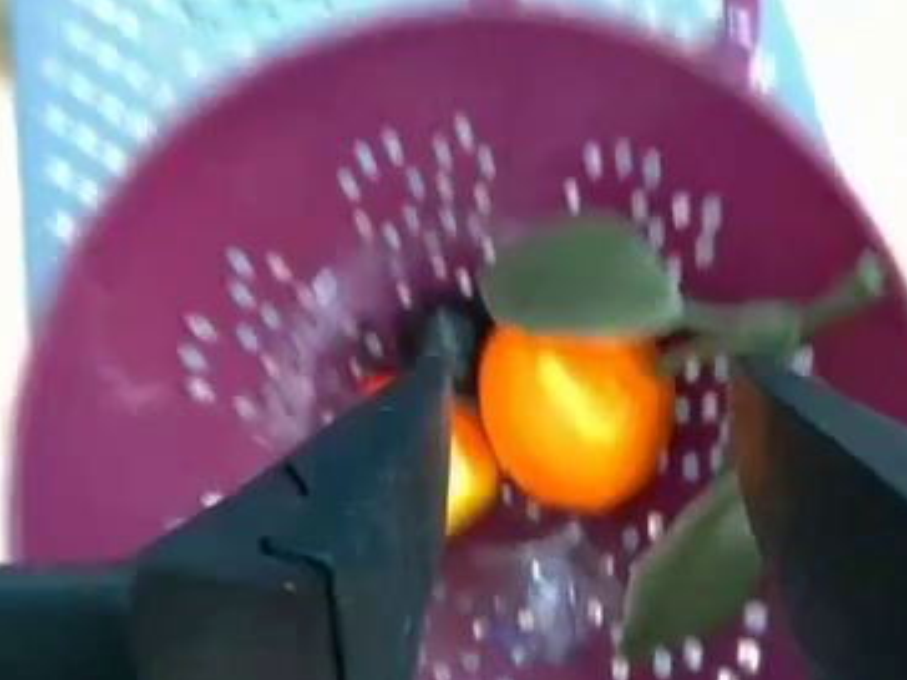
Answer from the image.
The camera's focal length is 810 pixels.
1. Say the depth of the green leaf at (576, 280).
It's about 16cm away.
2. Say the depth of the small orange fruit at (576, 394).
It's about 16cm away.
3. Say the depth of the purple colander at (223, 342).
It's about 17cm away.
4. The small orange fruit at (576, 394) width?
That'd be about 4cm.
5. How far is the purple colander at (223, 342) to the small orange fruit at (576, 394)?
Close to 7cm.
